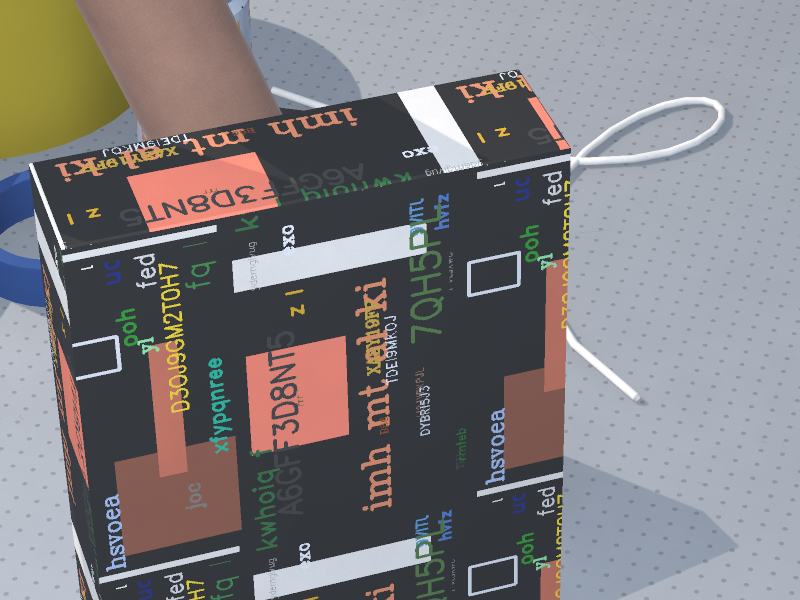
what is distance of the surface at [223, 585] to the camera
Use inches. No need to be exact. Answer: approximately 43 inches
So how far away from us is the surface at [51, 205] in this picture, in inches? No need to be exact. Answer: approximately 39 inches
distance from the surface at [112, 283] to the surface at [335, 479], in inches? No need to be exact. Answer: approximately 5 inches
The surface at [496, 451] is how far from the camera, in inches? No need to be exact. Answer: approximately 43 inches
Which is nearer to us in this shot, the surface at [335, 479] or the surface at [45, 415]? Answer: the surface at [335, 479]
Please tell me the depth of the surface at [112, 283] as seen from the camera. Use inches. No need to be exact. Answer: approximately 39 inches
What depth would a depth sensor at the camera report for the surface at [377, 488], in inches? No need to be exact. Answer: approximately 43 inches
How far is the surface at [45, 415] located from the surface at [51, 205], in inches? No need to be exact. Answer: approximately 14 inches
